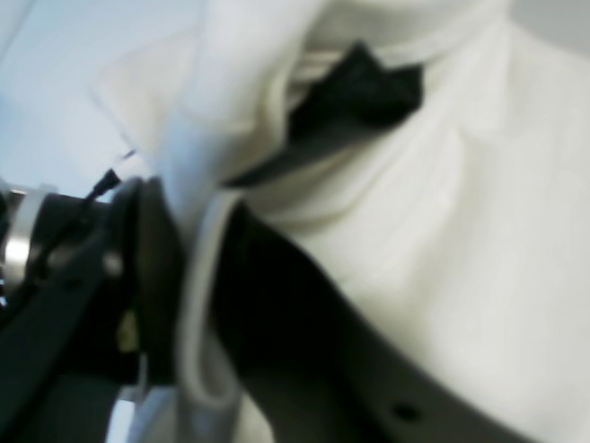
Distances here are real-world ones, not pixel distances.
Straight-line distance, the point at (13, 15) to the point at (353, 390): 81.2 cm.
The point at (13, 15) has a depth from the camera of 67.4 cm.
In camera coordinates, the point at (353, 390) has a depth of 6.5 cm.
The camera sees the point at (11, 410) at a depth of 5.2 cm.
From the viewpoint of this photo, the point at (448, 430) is 6.0 cm away.
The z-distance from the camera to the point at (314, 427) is 7.5 cm.
